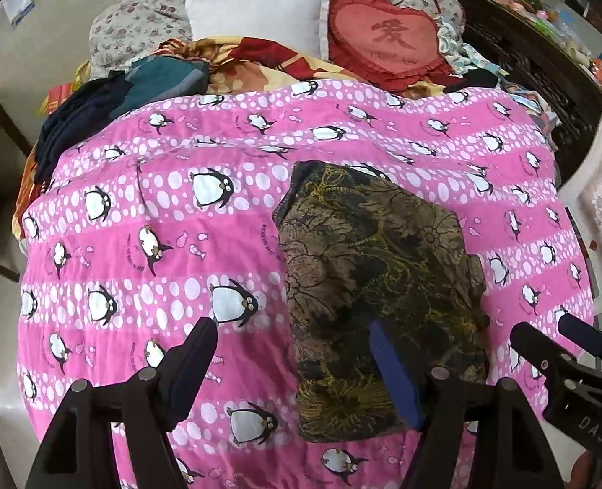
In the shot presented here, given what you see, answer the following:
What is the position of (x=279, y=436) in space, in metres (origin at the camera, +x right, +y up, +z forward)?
(-0.021, -0.206, 0.219)

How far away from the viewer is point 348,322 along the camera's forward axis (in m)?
0.233

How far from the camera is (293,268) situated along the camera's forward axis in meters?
0.242

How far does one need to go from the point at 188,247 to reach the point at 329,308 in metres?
0.176

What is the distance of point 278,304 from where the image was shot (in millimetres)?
279

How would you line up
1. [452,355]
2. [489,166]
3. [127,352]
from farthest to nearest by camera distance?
[489,166]
[127,352]
[452,355]

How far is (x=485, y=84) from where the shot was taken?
0.489m

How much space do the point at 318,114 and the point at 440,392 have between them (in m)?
0.443

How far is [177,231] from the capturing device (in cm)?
29.0

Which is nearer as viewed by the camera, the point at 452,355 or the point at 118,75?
the point at 452,355

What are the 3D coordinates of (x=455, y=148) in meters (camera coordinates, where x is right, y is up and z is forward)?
(0.316, 0.198, 0.432)

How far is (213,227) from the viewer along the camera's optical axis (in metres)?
0.293

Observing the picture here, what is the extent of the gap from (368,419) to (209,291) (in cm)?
21.7

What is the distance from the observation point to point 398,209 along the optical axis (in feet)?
0.864

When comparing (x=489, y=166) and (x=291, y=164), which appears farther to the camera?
(x=489, y=166)

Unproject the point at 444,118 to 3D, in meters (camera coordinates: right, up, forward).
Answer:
(0.317, 0.280, 0.456)

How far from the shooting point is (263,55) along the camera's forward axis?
492mm

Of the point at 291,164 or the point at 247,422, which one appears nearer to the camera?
the point at 247,422

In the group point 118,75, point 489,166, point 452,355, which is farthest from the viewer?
point 118,75

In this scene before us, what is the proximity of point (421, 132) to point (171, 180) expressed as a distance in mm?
464

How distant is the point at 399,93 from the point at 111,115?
72.0 cm

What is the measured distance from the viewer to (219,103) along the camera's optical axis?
1.367 ft

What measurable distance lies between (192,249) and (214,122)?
26.1cm
